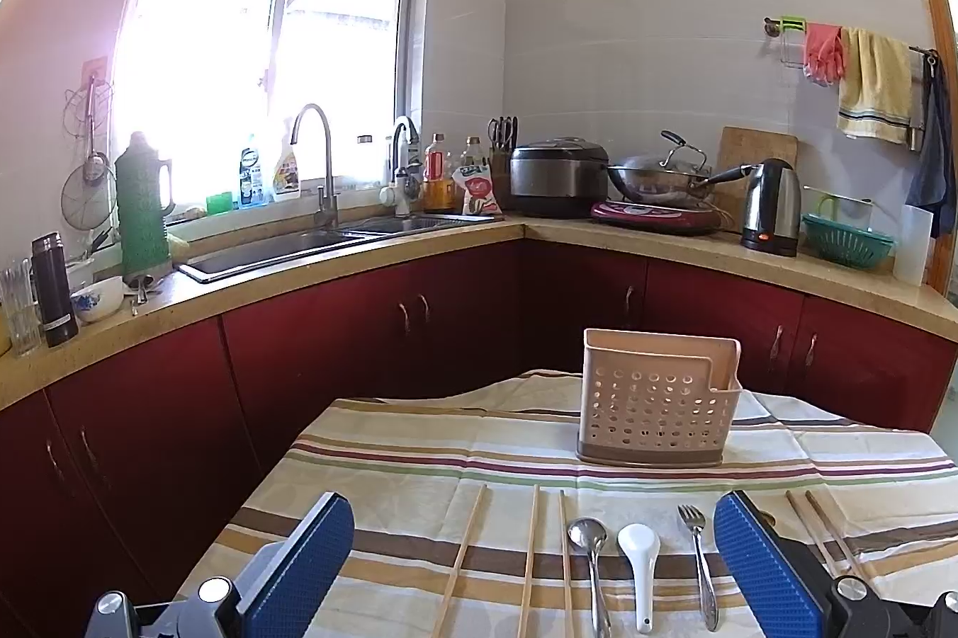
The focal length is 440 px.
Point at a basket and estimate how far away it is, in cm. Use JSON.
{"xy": [659, 395], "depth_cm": 46.8}
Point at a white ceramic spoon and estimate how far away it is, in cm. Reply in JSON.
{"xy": [639, 542], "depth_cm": 37.6}
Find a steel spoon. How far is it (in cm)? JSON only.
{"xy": [588, 532], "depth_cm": 40.5}
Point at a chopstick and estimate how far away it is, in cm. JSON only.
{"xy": [525, 610], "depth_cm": 32.8}
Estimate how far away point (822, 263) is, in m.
0.878
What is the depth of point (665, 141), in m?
1.339
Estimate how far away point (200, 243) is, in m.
0.903
